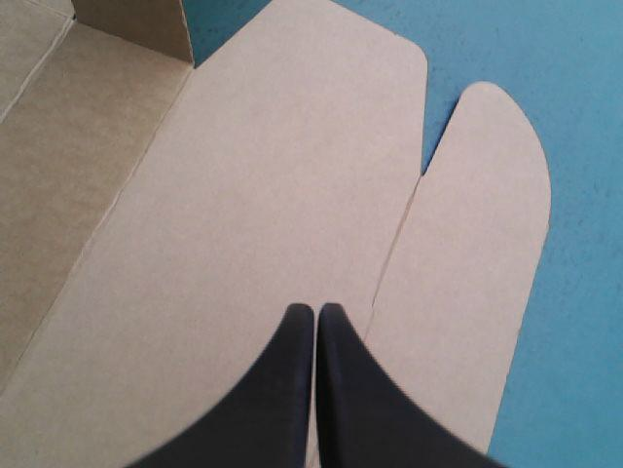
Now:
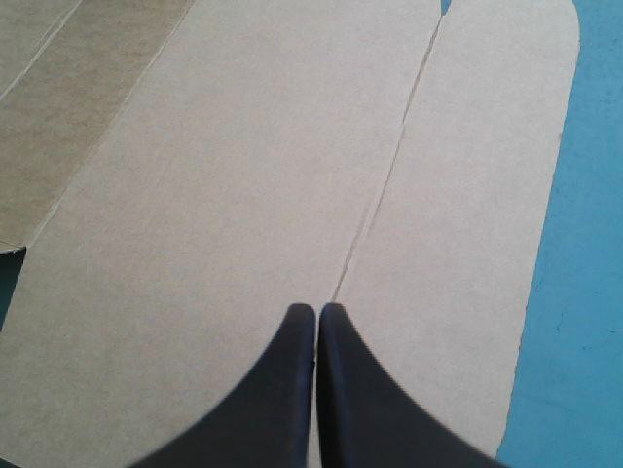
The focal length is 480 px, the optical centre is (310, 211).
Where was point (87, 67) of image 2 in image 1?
[28, 218]
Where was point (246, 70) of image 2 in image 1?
[214, 232]
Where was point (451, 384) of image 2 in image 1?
out of view
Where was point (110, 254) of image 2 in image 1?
out of view
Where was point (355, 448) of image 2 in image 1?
on the gripper
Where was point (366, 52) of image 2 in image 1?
[341, 216]
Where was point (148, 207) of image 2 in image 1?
[104, 408]
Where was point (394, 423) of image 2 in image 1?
on the gripper
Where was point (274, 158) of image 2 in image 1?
[242, 348]
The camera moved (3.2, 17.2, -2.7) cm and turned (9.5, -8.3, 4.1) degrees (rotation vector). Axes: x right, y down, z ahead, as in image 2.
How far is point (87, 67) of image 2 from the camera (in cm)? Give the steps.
Same point in image 1: (28, 218)
Lens distortion: small
Corrected for the turn = (28, 218) rotated by (-9.5, 8.3, -4.1) degrees = (114, 312)
Parallax in y = 312 − 67 = 245 px
Pixels from centre = 312 − 211 = 101 px
Depth = (focal length × move down − pixels from centre × move ahead) ÷ parallax = (480 × 17.2 − 101 × (-2.7)) ÷ 245 = (8256 − (-272.7)) ÷ 245 = 8528.7 ÷ 245 = 34.8 cm
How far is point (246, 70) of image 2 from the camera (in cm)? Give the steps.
Same point in image 1: (214, 232)
Lens distortion: small
Corrected for the turn = (214, 232) rotated by (-9.5, 8.3, -4.1) degrees = (288, 316)
Parallax in y = 316 − 70 = 246 px
Pixels from centre = 316 − 211 = 105 px
Depth = (focal length × move down − pixels from centre × move ahead) ÷ parallax = (480 × 17.2 − 105 × (-2.7)) ÷ 246 = (8256 − (-283.5)) ÷ 246 = 8539.5 ÷ 246 = 34.7 cm
